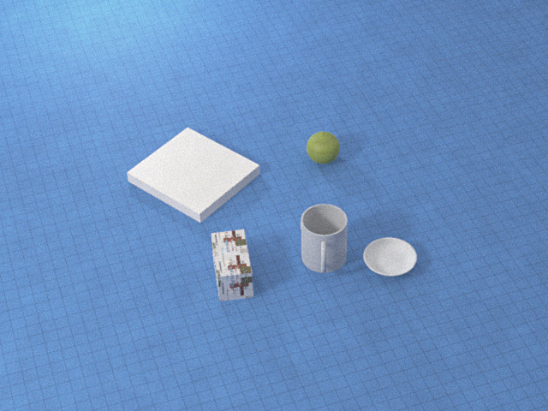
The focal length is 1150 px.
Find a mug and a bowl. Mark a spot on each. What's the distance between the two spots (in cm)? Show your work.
Mug: pixel (324, 247), depth ≈ 221.6 cm
Bowl: pixel (390, 257), depth ≈ 231.0 cm
Gap in the image plane ≈ 13.8 cm
Depth gap = 231.0 − 221.6 = 9.4 cm
Total distance = √(gap in the image plane² + depth gap²) = √(13.8² + 9.4²) = 16.7 cm
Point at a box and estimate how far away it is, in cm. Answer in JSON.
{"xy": [193, 174], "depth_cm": 247.6}
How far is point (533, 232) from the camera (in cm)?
235.5
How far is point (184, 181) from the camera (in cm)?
246.1
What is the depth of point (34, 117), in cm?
267.6
